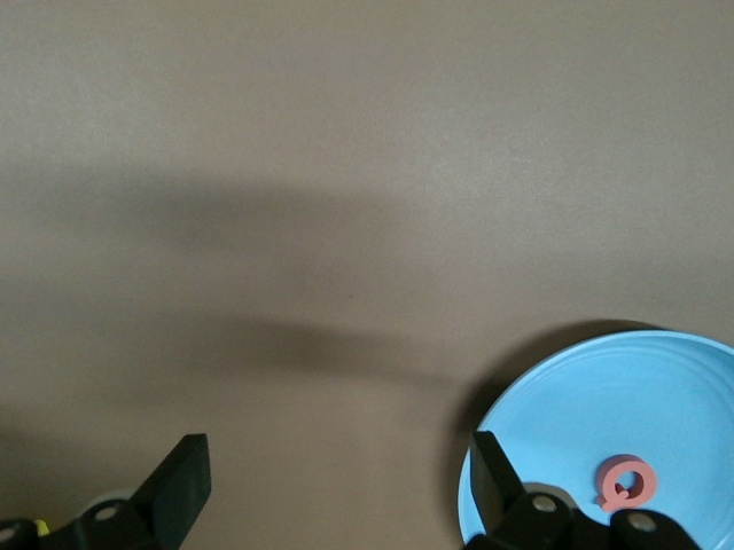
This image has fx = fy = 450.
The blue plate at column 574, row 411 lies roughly 163 mm from the fingertips.
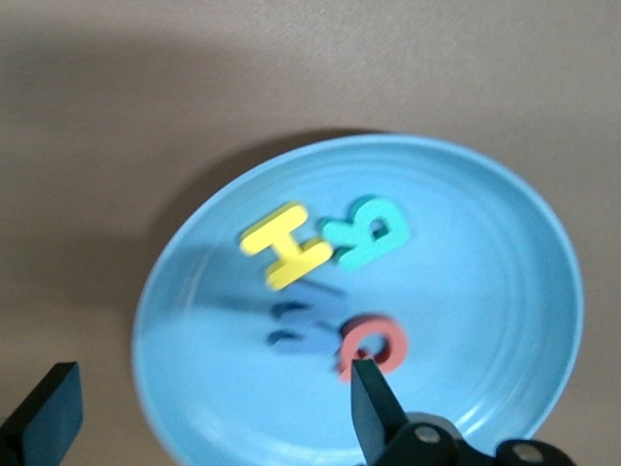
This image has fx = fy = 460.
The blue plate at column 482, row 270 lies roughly 132 mm from the fingertips.
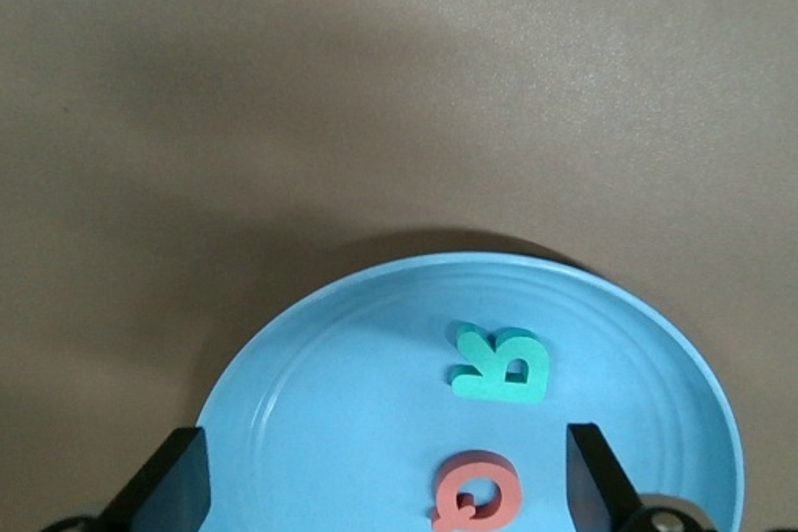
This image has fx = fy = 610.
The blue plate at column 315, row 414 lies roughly 68 mm from the fingertips.
